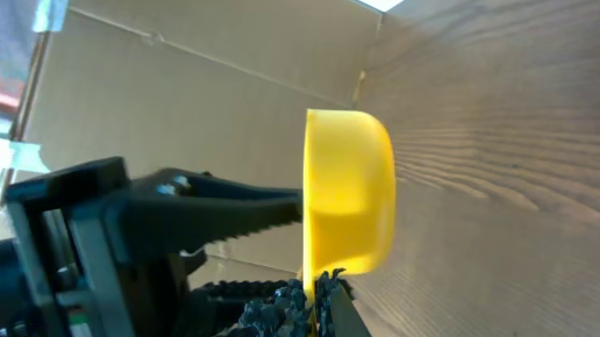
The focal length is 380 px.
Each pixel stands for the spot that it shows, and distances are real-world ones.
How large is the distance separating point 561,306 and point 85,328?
326mm

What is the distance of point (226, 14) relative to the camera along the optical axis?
29.94 inches

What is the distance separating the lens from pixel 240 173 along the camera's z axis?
2.624 feet

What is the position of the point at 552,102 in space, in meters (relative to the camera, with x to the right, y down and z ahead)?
(0.236, -0.061, 0.351)

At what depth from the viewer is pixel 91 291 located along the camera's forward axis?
115 mm

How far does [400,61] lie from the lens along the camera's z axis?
2.242ft

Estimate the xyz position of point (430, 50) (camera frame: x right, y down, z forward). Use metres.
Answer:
(0.205, -0.184, 0.594)

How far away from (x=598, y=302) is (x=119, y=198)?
320mm

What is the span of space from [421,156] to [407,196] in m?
0.061

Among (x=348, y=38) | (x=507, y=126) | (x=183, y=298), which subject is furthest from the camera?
(x=348, y=38)

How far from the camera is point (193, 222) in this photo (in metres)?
0.122

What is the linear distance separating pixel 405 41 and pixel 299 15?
0.769 ft

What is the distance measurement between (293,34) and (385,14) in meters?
0.207

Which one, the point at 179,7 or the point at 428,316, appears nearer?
the point at 428,316

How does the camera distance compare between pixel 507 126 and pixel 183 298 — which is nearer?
pixel 183 298

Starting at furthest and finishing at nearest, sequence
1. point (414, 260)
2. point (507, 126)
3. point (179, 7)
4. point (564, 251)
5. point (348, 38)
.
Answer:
point (348, 38)
point (179, 7)
point (414, 260)
point (507, 126)
point (564, 251)

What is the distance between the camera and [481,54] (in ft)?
1.548

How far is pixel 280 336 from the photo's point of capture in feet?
0.234

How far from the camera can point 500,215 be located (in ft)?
1.214

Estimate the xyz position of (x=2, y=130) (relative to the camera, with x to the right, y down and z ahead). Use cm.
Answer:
(-57.7, -7.3, 73.2)

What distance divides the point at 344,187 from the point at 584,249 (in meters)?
0.281

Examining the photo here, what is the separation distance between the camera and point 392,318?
48.4cm
